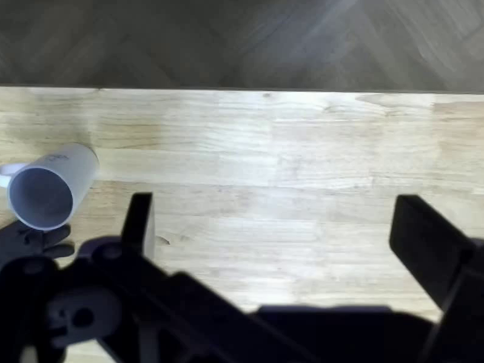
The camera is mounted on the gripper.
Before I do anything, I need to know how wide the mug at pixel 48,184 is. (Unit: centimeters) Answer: 11.6 cm wide.
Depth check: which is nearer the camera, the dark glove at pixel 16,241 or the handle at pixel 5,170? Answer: The handle is closer to the camera.
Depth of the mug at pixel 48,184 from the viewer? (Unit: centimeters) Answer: Depth: 62.9 cm.
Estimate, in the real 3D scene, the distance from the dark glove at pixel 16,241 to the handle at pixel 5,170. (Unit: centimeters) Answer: Just about 16.5 cm.
